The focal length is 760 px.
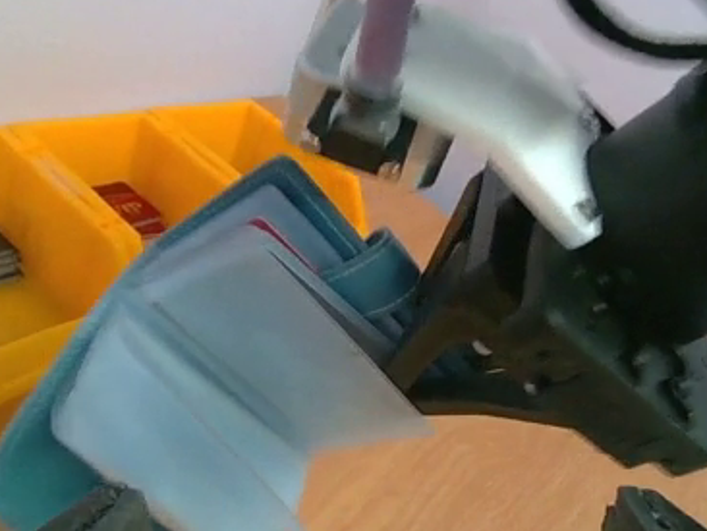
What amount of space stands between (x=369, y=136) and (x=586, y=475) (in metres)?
0.478

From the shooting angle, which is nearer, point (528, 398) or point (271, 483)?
point (528, 398)

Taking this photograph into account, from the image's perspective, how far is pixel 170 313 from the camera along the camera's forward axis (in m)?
0.222

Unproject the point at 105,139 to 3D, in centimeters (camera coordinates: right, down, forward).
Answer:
(-19.2, -9.7, 58.8)

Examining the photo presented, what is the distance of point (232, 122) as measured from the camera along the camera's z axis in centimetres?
68.6

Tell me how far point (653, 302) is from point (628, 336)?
0.033 ft

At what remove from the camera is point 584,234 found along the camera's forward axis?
0.170m

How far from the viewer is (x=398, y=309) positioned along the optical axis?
0.753ft

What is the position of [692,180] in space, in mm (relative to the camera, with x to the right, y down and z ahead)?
(73, -18, 160)

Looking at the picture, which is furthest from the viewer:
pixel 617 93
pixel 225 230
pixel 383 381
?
pixel 617 93

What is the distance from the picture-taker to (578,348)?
16.0 centimetres

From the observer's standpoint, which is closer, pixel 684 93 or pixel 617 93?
pixel 684 93

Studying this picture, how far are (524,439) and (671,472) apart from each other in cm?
41.6

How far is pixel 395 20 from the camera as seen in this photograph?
149mm

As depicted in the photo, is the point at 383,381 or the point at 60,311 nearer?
the point at 383,381

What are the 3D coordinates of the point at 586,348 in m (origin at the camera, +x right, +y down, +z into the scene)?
(0.050, 0.018, 0.160)

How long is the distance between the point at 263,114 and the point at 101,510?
622 millimetres

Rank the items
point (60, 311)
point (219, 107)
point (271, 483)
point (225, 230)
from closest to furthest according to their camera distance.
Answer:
point (225, 230) < point (271, 483) < point (60, 311) < point (219, 107)

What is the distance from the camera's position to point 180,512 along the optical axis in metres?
0.229

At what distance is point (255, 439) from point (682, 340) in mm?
135

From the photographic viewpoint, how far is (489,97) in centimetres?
17.4

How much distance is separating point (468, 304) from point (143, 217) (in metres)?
0.457

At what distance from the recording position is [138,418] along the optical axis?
0.729 ft
